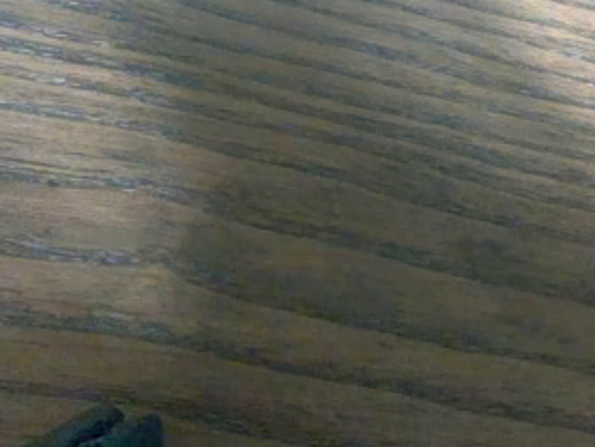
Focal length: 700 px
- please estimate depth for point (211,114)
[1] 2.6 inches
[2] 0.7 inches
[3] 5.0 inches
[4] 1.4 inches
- [3]
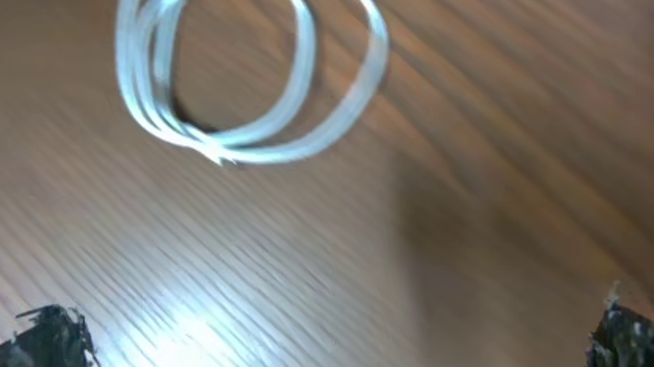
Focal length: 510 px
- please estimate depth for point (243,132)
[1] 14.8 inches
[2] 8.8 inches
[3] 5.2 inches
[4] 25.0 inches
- [2]
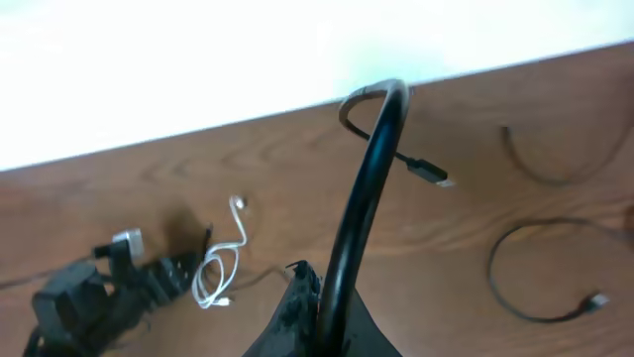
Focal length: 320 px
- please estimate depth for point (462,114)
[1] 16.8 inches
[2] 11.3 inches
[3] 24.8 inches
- [3]
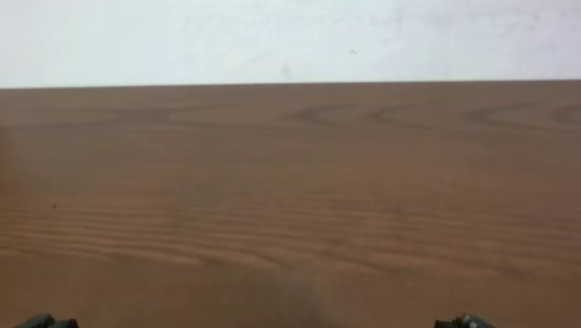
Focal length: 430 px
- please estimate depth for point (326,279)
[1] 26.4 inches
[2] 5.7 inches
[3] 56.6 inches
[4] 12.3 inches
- [4]
